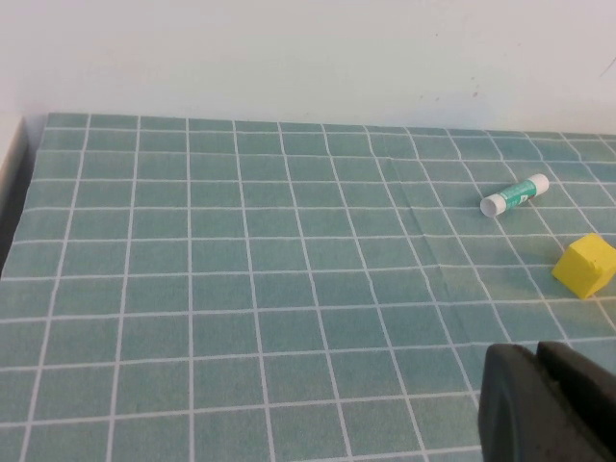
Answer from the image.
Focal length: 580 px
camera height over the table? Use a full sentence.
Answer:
The camera is 0.338 m above the table.
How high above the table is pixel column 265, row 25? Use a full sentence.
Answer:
Pixel column 265, row 25 is 0.107 m above the table.
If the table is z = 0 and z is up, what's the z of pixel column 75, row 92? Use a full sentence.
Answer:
Measured up from the table, pixel column 75, row 92 is at 0.023 m.
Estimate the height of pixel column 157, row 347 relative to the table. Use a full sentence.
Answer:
Relative to the table, the height of pixel column 157, row 347 is 0.000 m.
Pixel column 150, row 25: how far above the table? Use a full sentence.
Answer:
Measured up from the table, pixel column 150, row 25 is at 0.098 m.
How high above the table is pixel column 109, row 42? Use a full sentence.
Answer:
Relative to the table, the height of pixel column 109, row 42 is 0.079 m.
